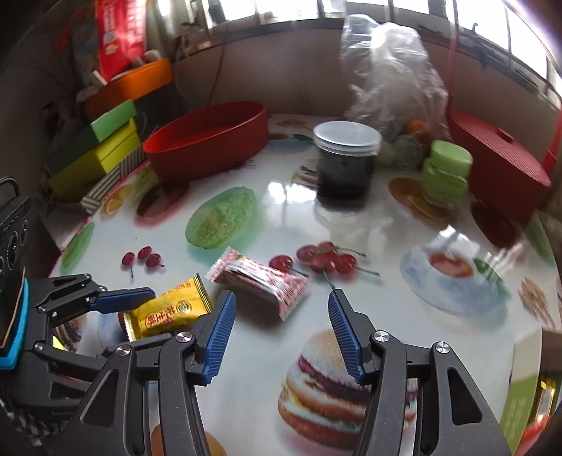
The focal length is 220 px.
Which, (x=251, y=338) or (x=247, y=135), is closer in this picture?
(x=251, y=338)

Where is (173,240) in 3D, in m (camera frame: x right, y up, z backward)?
(-0.111, -0.002, -0.207)

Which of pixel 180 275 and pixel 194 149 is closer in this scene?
pixel 180 275

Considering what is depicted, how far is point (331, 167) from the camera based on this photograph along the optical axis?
20.7 cm

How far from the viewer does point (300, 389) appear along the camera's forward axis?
0.110 metres

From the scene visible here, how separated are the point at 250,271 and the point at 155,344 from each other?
0.277 ft

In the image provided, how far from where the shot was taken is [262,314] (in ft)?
0.482

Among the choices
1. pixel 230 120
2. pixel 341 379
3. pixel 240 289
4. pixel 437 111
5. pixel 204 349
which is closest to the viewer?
pixel 204 349

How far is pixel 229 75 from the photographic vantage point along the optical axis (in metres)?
0.396

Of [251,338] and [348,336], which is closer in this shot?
[348,336]

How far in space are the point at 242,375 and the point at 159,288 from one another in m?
0.108

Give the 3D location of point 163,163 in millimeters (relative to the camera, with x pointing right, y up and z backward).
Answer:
(-160, 103, -254)

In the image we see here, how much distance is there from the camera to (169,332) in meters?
0.139

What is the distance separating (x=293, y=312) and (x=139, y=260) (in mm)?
169

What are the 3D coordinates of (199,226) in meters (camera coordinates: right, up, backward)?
(-0.084, 0.013, -0.214)

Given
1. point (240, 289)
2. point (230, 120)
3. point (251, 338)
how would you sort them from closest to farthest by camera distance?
point (251, 338), point (240, 289), point (230, 120)

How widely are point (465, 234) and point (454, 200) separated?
39mm

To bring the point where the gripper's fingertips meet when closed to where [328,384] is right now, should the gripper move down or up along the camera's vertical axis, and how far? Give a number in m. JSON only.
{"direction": "down", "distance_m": 0.054}

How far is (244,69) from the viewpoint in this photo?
37.6 cm

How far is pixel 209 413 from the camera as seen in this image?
0.101m

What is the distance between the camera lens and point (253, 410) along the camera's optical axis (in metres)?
0.103

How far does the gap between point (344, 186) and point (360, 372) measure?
185 millimetres

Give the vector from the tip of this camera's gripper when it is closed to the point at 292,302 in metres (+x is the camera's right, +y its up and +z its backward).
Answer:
(0.007, -0.007, -0.013)

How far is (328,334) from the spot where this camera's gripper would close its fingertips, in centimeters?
4.2

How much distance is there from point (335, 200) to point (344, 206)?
0.013 metres

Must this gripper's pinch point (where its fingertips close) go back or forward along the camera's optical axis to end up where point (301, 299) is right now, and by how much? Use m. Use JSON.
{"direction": "forward", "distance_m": 0.022}

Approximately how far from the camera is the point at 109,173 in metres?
0.313
